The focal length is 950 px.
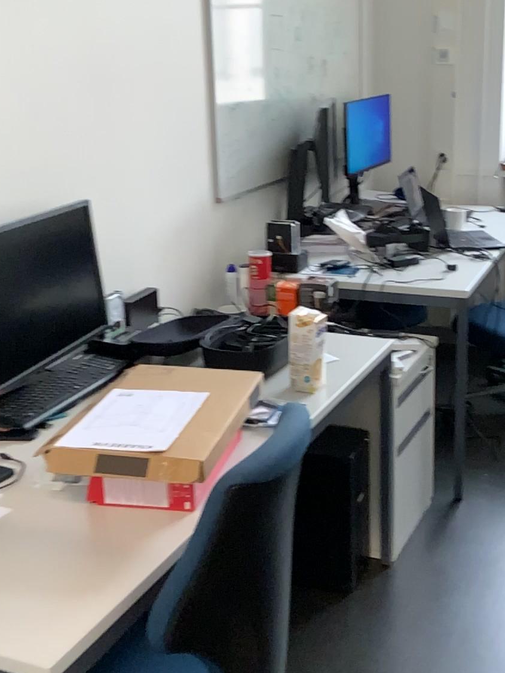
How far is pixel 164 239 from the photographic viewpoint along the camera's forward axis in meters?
3.11

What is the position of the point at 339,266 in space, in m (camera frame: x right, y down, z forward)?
(0.33, -0.27, 3.58)

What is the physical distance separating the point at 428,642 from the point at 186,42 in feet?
6.48

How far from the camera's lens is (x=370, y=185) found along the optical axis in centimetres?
452

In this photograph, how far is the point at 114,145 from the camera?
2.80m

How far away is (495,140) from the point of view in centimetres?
471

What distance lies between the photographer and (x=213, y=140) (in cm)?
330

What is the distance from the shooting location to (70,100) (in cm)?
259

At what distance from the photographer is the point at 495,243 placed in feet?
12.8

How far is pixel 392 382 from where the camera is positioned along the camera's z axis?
2.87 meters

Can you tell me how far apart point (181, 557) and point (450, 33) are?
3520 millimetres

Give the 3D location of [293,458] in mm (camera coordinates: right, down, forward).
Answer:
(72, 209, 1648)

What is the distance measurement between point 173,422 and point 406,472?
4.36 feet

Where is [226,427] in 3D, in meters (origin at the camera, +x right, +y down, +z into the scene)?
(-0.05, 0.19, 1.99)

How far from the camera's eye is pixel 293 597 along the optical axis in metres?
2.81
